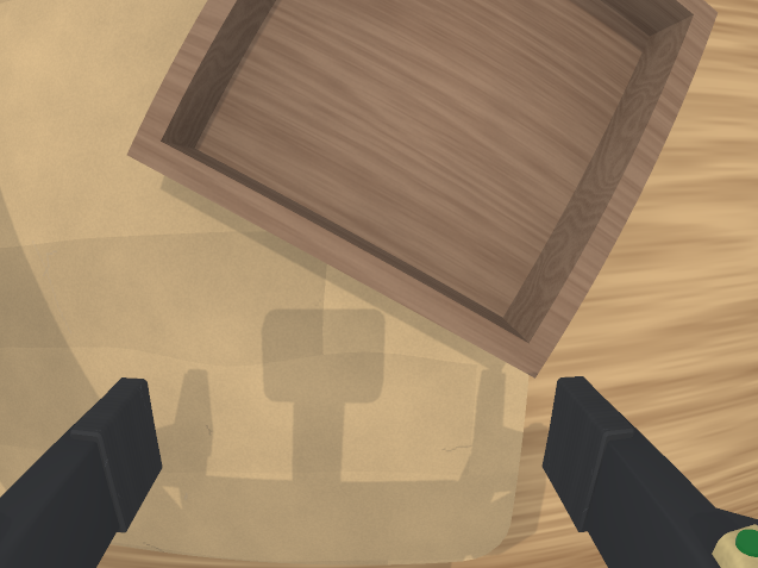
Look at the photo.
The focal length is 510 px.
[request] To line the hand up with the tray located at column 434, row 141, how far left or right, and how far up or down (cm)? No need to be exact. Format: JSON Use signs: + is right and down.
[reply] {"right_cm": 2, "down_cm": -6}
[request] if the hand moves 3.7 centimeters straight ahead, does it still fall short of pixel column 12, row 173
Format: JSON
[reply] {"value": true}
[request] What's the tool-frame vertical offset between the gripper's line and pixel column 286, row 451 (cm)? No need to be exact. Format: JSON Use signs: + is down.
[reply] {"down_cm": 4}
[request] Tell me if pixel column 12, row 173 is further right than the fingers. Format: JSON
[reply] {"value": false}
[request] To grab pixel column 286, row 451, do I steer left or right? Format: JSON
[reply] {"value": "left"}
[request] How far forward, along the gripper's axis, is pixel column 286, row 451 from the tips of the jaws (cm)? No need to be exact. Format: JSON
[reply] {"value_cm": 5}
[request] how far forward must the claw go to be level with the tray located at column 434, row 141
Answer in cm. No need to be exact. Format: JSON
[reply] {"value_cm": 5}
